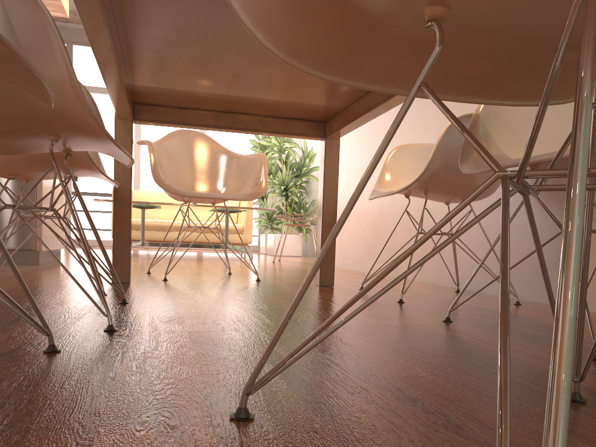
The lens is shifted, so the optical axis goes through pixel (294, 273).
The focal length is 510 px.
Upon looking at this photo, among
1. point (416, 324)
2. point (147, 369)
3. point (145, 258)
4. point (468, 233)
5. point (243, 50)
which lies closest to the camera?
point (147, 369)

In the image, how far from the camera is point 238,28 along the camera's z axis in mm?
1395

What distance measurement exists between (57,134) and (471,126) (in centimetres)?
113

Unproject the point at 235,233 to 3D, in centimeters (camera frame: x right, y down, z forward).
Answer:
(-78, -53, 680)

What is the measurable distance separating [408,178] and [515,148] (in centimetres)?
91

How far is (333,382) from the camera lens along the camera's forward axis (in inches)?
30.9

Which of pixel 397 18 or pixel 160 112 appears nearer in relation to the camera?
pixel 397 18

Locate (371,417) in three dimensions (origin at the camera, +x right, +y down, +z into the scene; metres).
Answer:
(0.09, 0.18, 0.63)

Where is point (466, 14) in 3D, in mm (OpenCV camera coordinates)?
(162, -242, 482)

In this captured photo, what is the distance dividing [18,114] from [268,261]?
428cm

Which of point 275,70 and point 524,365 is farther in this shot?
point 275,70

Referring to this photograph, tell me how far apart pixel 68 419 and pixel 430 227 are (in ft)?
8.75

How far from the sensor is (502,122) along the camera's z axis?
151 cm

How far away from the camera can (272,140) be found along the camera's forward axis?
693cm

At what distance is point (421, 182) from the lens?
1.97 metres

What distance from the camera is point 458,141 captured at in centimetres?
189

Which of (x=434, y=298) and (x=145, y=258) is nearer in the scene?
(x=434, y=298)

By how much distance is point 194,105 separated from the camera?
87.8 inches

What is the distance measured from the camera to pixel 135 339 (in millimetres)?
1055

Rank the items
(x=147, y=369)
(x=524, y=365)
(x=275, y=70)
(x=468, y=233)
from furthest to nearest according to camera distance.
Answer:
(x=468, y=233), (x=275, y=70), (x=524, y=365), (x=147, y=369)

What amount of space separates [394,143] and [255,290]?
5.99 feet

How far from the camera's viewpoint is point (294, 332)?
1208mm

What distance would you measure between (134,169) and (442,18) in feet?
27.2
